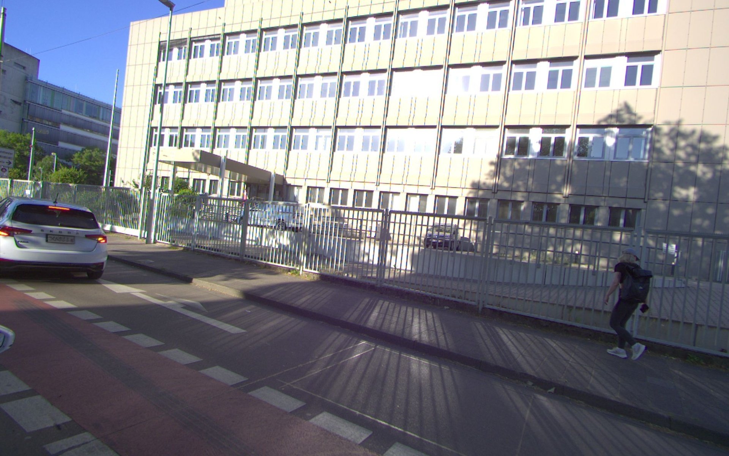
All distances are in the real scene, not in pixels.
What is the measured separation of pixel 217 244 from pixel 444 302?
7957 mm

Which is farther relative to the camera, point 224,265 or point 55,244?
point 224,265

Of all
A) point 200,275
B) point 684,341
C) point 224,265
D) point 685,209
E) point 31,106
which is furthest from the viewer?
point 31,106

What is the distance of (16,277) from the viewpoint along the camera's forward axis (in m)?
6.69

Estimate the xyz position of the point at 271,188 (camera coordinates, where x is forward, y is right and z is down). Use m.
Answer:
(33.23, -8.38, -4.26)

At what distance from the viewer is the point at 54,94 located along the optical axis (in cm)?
7070

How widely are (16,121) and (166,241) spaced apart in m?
77.7

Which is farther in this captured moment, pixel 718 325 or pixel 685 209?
pixel 685 209

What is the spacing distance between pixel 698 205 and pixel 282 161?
103ft

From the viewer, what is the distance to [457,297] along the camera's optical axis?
812cm

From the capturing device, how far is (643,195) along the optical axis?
24.2 metres

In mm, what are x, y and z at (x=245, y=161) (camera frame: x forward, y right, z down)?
(36680, -11871, -7230)

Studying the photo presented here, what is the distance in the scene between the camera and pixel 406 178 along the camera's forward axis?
30.4m

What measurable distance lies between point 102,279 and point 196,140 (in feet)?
119

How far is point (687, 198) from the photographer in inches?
920

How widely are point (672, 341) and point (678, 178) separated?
2298 cm

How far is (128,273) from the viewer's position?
883 centimetres

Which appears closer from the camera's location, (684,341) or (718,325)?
(684,341)

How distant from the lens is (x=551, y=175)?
1041 inches

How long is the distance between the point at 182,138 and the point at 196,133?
7.14 ft

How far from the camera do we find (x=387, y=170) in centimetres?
3115

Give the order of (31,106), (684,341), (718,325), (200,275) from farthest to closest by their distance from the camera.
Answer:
(31,106) > (200,275) > (718,325) > (684,341)

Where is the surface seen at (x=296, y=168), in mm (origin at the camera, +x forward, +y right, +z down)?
(34680, -6478, -6172)
